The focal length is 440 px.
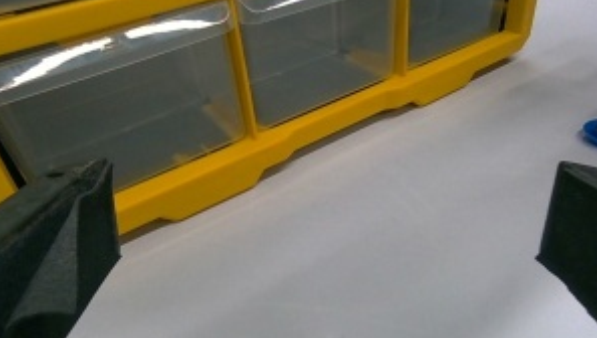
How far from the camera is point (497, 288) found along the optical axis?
18.7cm

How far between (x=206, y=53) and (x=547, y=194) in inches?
7.51

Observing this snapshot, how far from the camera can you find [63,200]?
76 millimetres

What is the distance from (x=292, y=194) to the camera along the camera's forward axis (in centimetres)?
25.2

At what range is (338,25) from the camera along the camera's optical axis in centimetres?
25.8

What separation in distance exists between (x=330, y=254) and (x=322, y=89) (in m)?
0.11

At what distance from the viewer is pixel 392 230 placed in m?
0.22

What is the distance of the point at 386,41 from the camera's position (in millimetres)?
288

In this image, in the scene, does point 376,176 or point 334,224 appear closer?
point 334,224

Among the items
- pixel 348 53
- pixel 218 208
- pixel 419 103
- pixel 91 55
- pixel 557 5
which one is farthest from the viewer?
pixel 557 5

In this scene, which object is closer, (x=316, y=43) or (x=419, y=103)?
(x=316, y=43)

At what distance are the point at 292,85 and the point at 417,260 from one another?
122 mm

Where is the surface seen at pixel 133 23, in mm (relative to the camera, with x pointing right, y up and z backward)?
(-71, 63, -183)

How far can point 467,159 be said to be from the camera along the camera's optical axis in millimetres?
261

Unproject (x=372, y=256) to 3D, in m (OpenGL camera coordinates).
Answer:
(0.035, -0.041, -0.209)

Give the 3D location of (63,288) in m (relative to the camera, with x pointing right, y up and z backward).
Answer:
(-0.041, -0.021, -0.074)

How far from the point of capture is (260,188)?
26.0 centimetres

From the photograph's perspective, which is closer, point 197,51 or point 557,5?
point 197,51

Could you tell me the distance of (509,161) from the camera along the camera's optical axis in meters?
0.26

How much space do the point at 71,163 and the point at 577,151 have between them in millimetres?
277

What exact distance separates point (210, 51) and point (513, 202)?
0.17m

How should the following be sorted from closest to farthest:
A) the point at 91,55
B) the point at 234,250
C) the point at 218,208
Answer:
the point at 91,55
the point at 234,250
the point at 218,208

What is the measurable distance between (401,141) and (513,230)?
3.67 inches
